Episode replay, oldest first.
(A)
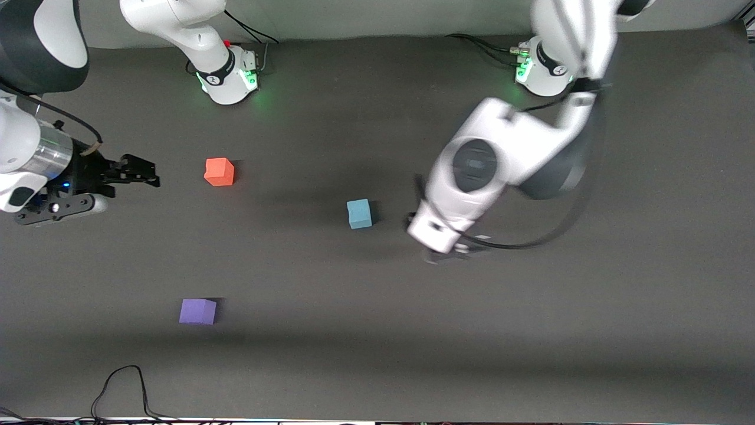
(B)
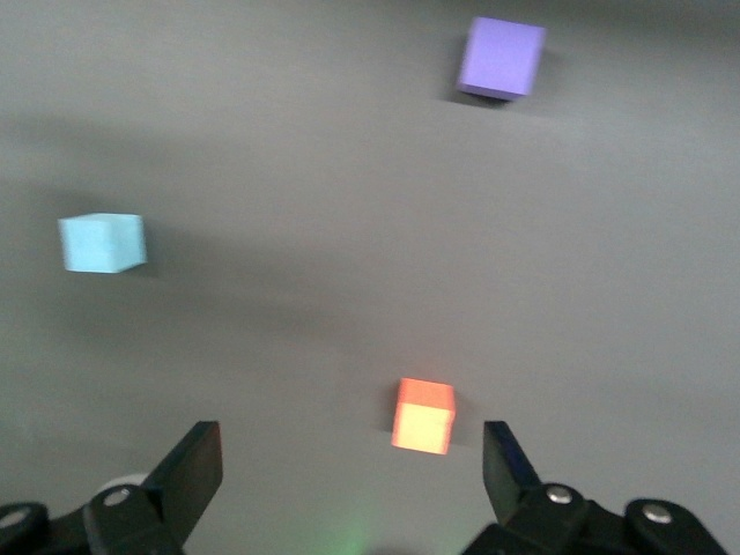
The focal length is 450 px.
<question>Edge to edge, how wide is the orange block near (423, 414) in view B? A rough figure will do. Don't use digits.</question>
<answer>seven centimetres</answer>
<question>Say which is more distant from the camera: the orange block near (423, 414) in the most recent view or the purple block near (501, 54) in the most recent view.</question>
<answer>the orange block</answer>
